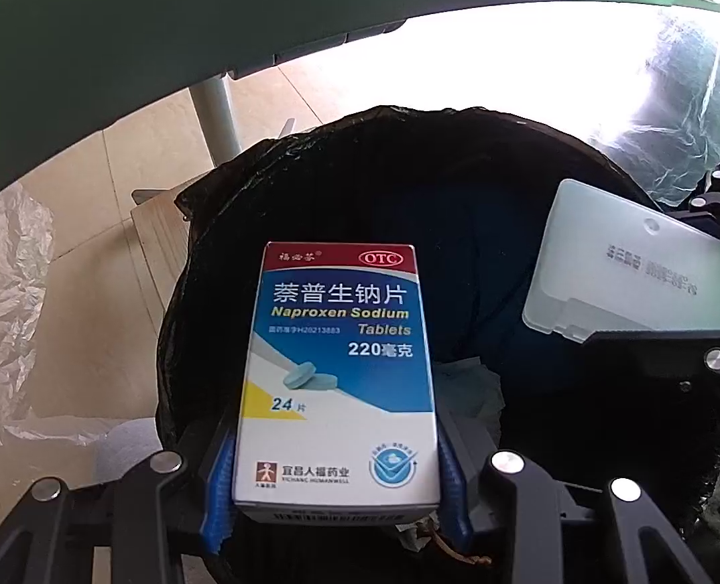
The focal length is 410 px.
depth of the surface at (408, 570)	7 inches.
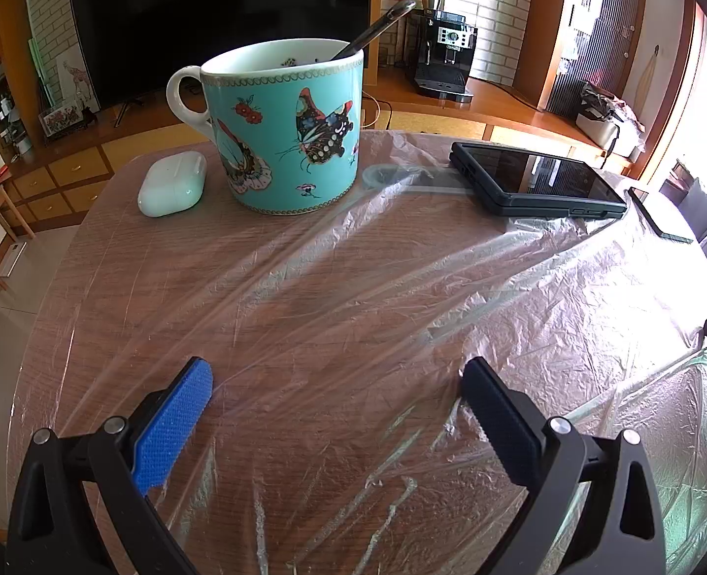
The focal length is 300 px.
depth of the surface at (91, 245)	6 inches.
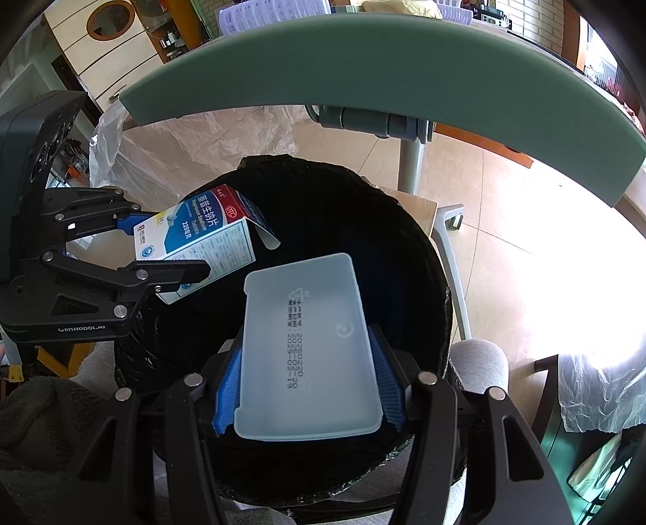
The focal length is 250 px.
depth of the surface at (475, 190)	36 inches.
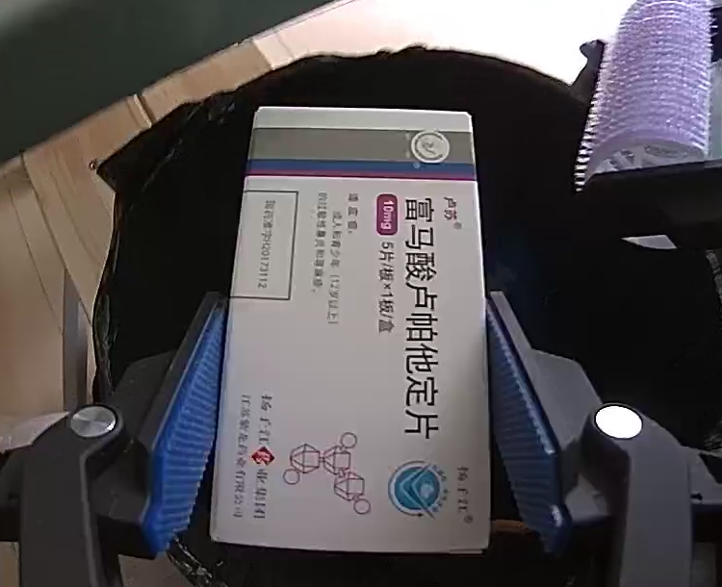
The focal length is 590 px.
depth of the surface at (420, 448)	4 inches.
